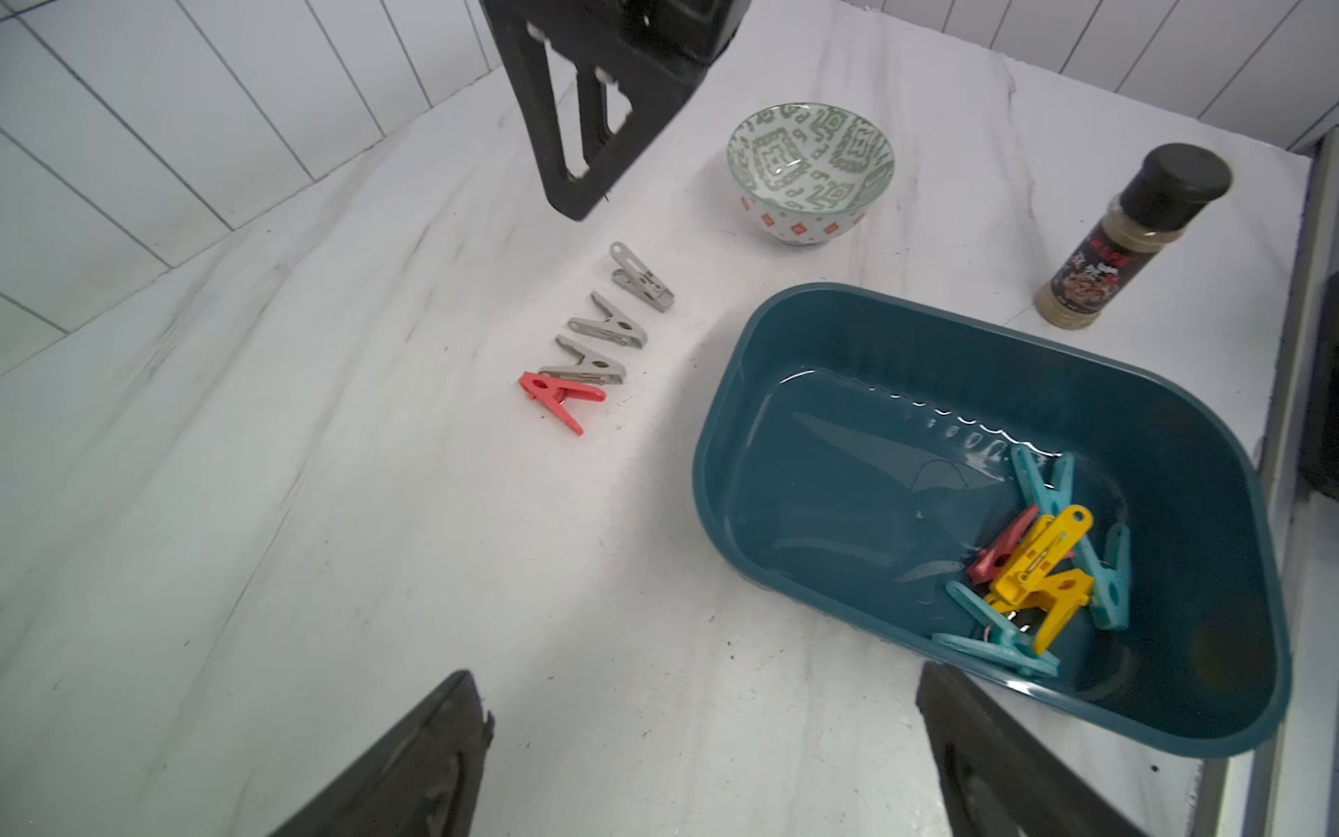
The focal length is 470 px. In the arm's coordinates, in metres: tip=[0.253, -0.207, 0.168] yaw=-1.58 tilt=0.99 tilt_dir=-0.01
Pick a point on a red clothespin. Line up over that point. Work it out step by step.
Red clothespin: pixel (992, 556)
Going straight down, the gripper lands at: (691, 698)
Offset right in the image ≈ 0.159 m
Offset up in the image ≈ 0.060 m
Image right, in the arm's axes = (cos(yaw), sin(yaw)) = (cos(-1.58), sin(-1.58)) = (-0.009, -1.000)
Image up, in the arm's axes = (-sin(yaw), cos(yaw)) = (1.000, -0.009)
Move = offset right × image right + offset up × image up = 0.159 × (-0.009, -1.000) + 0.060 × (1.000, -0.009) = (0.059, -0.160) m
New position = tip + move = (0.253, -0.207) + (0.059, -0.160) = (0.312, -0.367) m
Length of the move = √(0.059² + (-0.160)²) = 0.171 m
Lined up to begin with (within 0.02 m)? 0.171 ≥ 0.02, so no
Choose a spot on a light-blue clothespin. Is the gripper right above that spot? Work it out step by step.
Light-blue clothespin: pixel (1109, 602)
Going straight down, the gripper lands at: (691, 698)
Offset right in the image ≈ 0.209 m
Offset up in the image ≈ 0.037 m
Image right, in the arm's axes = (cos(yaw), sin(yaw)) = (cos(-1.58), sin(-1.58)) = (-0.009, -1.000)
Image up, in the arm's axes = (-sin(yaw), cos(yaw)) = (1.000, -0.009)
Move = offset right × image right + offset up × image up = 0.209 × (-0.009, -1.000) + 0.037 × (1.000, -0.009) = (0.035, -0.209) m
New position = tip + move = (0.253, -0.207) + (0.035, -0.209) = (0.288, -0.416) m
Length of the move = √(0.035² + (-0.209)²) = 0.212 m
Lined up (within 0.02 m)? 0.212 ≥ 0.02, so no
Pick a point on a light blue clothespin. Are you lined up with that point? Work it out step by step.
Light blue clothespin: pixel (1006, 649)
Going straight down, the gripper lands at: (691, 698)
Offset right in the image ≈ 0.152 m
Offset up in the image ≈ 0.018 m
Image right, in the arm's axes = (cos(yaw), sin(yaw)) = (cos(-1.58), sin(-1.58)) = (-0.009, -1.000)
Image up, in the arm's axes = (-sin(yaw), cos(yaw)) = (1.000, -0.009)
Move = offset right × image right + offset up × image up = 0.152 × (-0.009, -1.000) + 0.018 × (1.000, -0.009) = (0.017, -0.152) m
New position = tip + move = (0.253, -0.207) + (0.017, -0.152) = (0.270, -0.359) m
Length of the move = √(0.017² + (-0.152)²) = 0.153 m
Lined up (within 0.02 m)? 0.153 ≥ 0.02, so no
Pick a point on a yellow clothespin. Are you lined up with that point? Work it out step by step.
Yellow clothespin: pixel (1053, 538)
Going straight down, the gripper lands at: (691, 698)
Offset right in the image ≈ 0.180 m
Offset up in the image ≈ 0.064 m
Image right, in the arm's axes = (cos(yaw), sin(yaw)) = (cos(-1.58), sin(-1.58)) = (-0.009, -1.000)
Image up, in the arm's axes = (-sin(yaw), cos(yaw)) = (1.000, -0.009)
Move = offset right × image right + offset up × image up = 0.180 × (-0.009, -1.000) + 0.064 × (1.000, -0.009) = (0.062, -0.181) m
New position = tip + move = (0.253, -0.207) + (0.062, -0.181) = (0.315, -0.388) m
Length of the move = √(0.062² + (-0.181)²) = 0.191 m
Lined up (within 0.02 m)? 0.191 ≥ 0.02, so no
